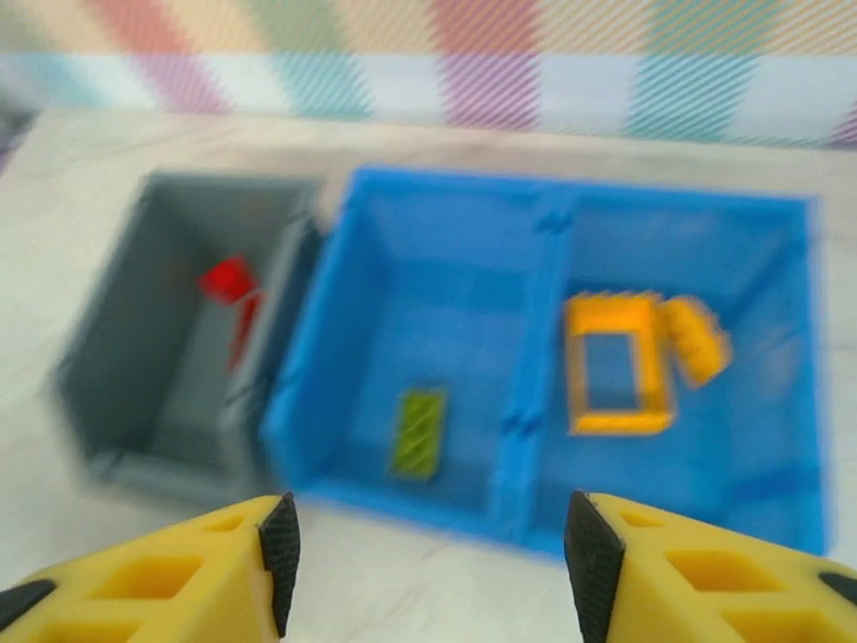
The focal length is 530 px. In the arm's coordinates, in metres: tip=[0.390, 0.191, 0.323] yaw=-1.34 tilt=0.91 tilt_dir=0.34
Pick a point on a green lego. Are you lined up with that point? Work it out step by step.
Green lego: at (421, 409)
Spot straight below the gripper: (490, 560)
Gap right in the image ≈ -0.045 m
Gap up in the image ≈ 0.106 m
Image right, in the arm's axes = (cos(yaw), sin(yaw)) = (cos(-1.34), sin(-1.34)) = (0.229, -0.973)
Image up, in the arm's axes = (-sin(yaw), cos(yaw)) = (0.973, 0.229)
Move = gap right × image right + gap up × image up = -0.045 × (0.229, -0.973) + 0.106 × (0.973, 0.229) = (0.093, 0.068) m
Goal = tip + move = (0.390, 0.191) + (0.093, 0.068) = (0.483, 0.259) m
Length of the move = √(0.093² + 0.068²) = 0.115 m
Lined up (within 0.02 m)? 0.115 ≥ 0.02, so no
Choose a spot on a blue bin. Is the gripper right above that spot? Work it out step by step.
Blue bin: at (447, 273)
Spot straight below the gripper: (490, 560)
Gap right in the image ≈ -0.023 m
Gap up in the image ≈ 0.233 m
Image right, in the arm's axes = (cos(yaw), sin(yaw)) = (cos(-1.34), sin(-1.34)) = (0.229, -0.973)
Image up, in the arm's axes = (-sin(yaw), cos(yaw)) = (0.973, 0.229)
Move = gap right × image right + gap up × image up = -0.023 × (0.229, -0.973) + 0.233 × (0.973, 0.229) = (0.221, 0.076) m
Goal = tip + move = (0.390, 0.191) + (0.221, 0.076) = (0.611, 0.267) m
Length of the move = √(0.221² + 0.076²) = 0.234 m
Lined up (within 0.02 m)? 0.234 ≥ 0.02, so no
